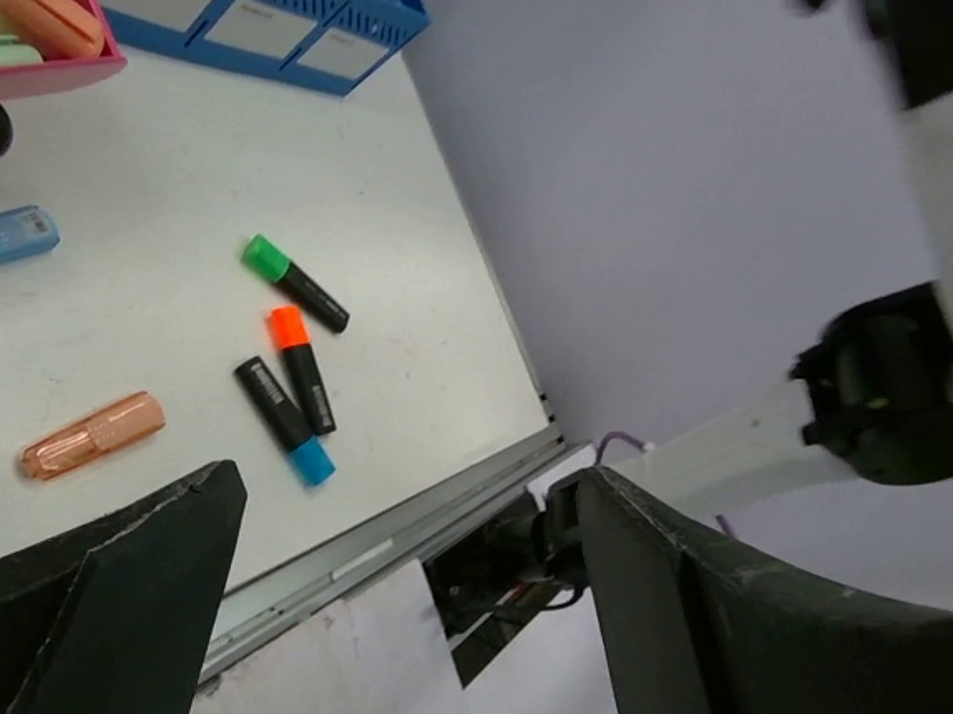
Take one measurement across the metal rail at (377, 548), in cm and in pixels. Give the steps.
Physical size ≈ 4.4 cm
Endpoints: (364, 524), (389, 570)
Apparent size = √((389 - 364)² + (570 - 524)²) = 52 px
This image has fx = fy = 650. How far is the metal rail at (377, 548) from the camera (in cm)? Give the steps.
Depth = focal length × physical size / apparent size = 650 × 4.4 / 52 = 55.0 cm
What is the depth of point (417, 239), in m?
0.715
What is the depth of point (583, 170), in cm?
79.2
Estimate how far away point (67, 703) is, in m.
0.081
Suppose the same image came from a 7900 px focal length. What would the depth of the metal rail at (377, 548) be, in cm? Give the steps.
Depth = focal length × physical size / apparent size = 7900 × 4.4 / 52 = 668.5 cm
